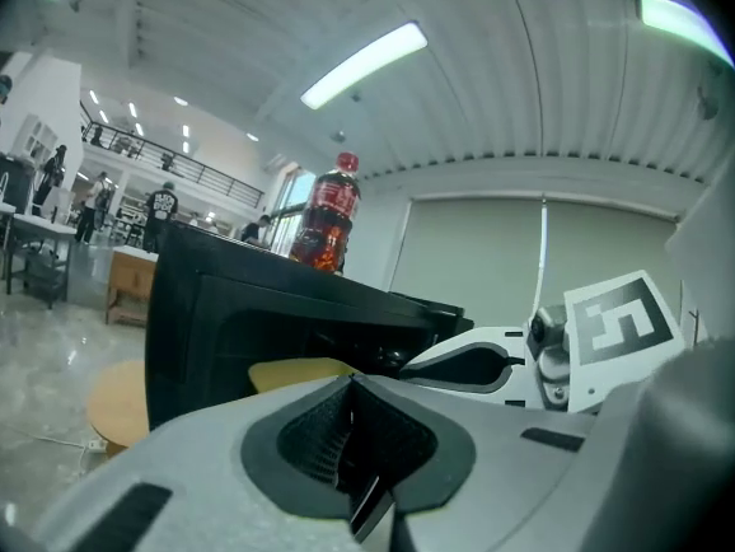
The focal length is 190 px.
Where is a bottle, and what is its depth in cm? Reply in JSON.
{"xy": [319, 244], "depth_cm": 20.0}
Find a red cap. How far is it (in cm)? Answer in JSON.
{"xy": [347, 160], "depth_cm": 22.1}
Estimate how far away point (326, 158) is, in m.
2.678
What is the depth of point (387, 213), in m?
2.637
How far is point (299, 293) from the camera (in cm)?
12.5
